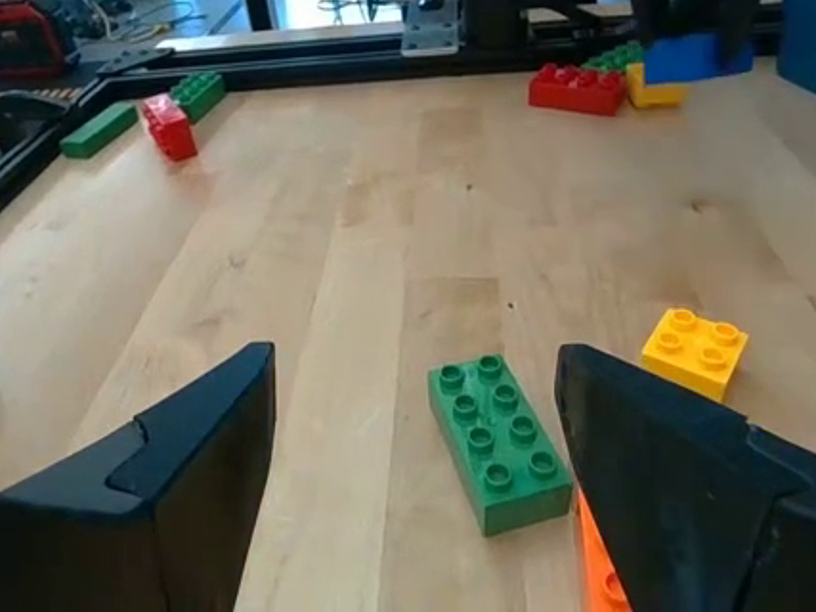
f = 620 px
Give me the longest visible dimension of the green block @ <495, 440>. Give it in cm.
roughly 6.6 cm

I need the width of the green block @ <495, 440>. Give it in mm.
roughly 34 mm

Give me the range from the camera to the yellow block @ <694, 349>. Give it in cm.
roughly 24.5 cm

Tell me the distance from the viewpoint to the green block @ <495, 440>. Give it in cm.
roughly 22.3 cm

